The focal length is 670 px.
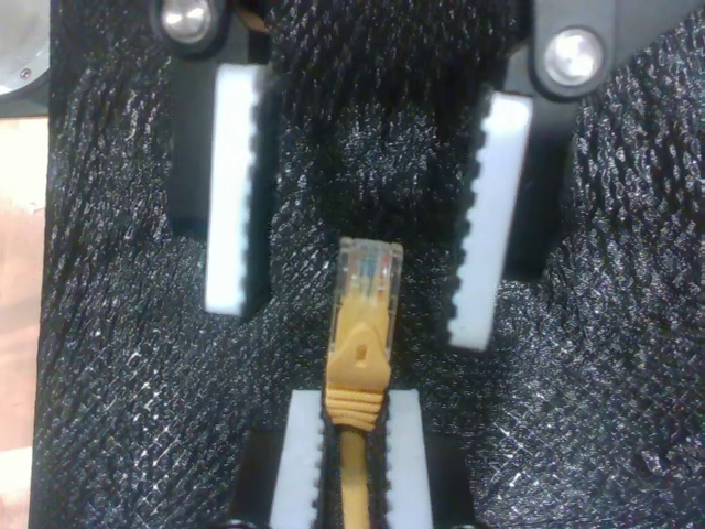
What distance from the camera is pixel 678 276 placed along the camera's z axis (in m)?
0.361

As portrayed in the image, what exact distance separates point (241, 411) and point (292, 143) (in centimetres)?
15.7

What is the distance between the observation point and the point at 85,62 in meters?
0.416

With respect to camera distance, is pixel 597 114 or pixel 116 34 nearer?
pixel 597 114

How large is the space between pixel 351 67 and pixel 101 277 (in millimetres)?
194

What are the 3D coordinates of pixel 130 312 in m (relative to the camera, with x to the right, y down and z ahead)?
(-0.136, 0.030, 0.399)

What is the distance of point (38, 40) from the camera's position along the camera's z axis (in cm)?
50.4

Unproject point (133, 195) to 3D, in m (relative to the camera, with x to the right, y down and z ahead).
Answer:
(-0.136, -0.040, 0.405)

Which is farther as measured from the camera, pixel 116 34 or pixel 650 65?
pixel 116 34

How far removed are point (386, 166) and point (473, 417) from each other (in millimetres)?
148

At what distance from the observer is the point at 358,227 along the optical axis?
1.262ft

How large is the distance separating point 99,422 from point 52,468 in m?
0.040

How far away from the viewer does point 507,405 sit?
365 millimetres

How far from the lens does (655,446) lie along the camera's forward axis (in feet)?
1.161

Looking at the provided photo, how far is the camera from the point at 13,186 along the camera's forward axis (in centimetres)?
48.7

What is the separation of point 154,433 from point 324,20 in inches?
10.28

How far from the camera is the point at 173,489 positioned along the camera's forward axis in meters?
0.385

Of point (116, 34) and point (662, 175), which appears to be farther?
point (116, 34)

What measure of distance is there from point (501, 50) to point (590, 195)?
97 mm

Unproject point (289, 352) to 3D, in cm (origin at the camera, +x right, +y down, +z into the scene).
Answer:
(-4.1, 5.1, 38.1)

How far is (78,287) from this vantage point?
0.406 metres
